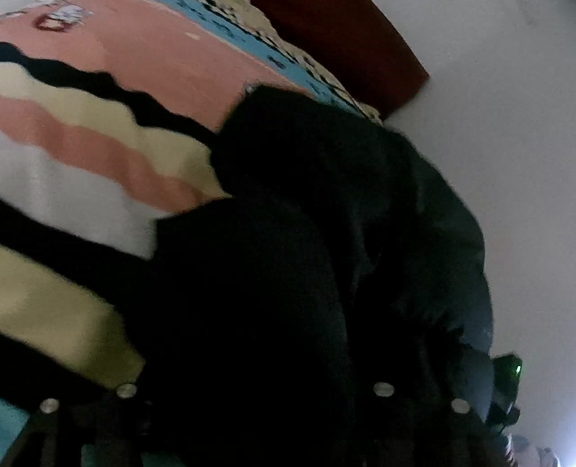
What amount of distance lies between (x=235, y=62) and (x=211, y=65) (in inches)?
5.28

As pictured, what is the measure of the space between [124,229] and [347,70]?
154.6cm

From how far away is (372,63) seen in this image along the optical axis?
4.300 ft

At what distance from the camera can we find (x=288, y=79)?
759 mm

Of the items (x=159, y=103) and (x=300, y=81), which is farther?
(x=300, y=81)

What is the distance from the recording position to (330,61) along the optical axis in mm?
1261

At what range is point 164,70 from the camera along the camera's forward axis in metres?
0.284

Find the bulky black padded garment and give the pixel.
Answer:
(304, 276)

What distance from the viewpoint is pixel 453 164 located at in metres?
1.221

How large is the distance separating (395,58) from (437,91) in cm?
34.7

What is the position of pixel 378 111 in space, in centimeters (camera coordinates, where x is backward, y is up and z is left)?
(-156.4, 77.7, -57.9)

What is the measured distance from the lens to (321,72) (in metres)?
1.166

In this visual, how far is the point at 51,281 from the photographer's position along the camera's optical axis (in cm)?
10.1

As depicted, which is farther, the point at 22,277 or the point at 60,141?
the point at 60,141

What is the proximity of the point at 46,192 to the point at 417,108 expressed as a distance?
1865 mm

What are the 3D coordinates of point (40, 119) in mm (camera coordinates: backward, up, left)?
(-129, 93, 174)

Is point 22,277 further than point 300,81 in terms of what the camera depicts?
No

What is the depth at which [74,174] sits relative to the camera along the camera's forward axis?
0.137 metres
